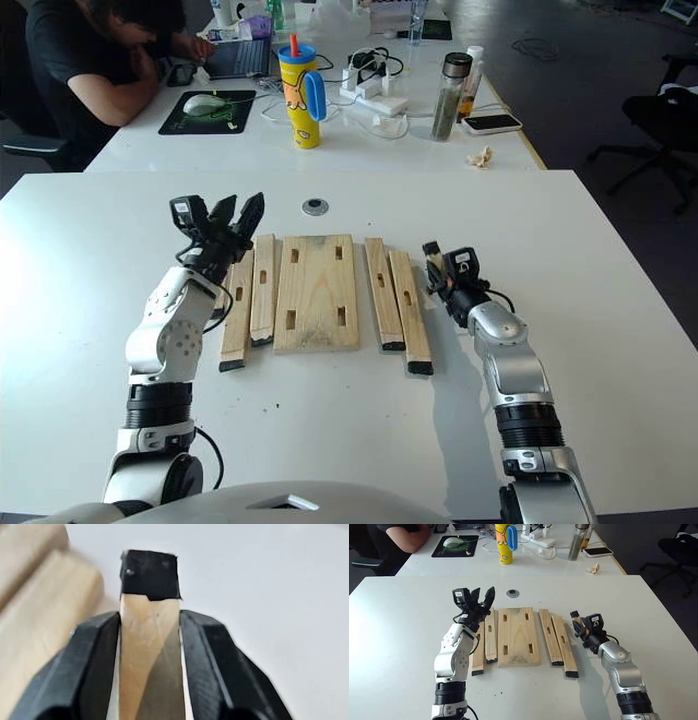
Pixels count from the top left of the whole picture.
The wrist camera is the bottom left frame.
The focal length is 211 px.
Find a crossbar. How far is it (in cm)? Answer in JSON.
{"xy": [149, 575], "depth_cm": 11.5}
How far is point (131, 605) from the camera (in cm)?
10.5
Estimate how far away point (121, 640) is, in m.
0.098
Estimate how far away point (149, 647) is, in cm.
9.6
